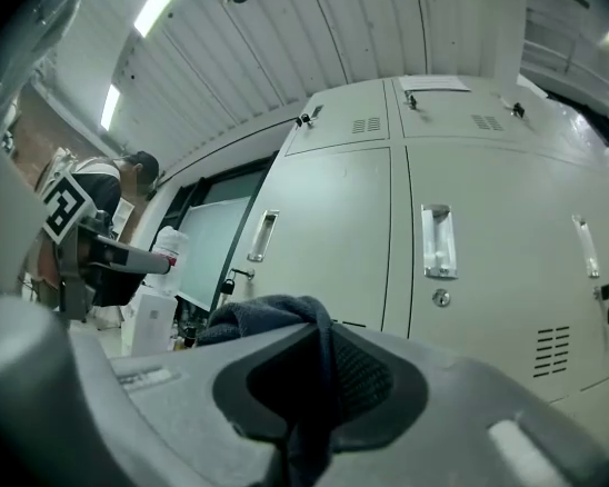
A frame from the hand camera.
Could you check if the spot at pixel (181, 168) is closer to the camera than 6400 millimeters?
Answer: yes
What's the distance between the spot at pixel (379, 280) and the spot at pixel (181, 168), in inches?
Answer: 148.1
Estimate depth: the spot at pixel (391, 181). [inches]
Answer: 9.7
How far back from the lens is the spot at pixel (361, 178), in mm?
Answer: 276
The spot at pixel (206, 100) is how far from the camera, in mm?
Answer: 1618
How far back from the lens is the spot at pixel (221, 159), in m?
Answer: 2.265
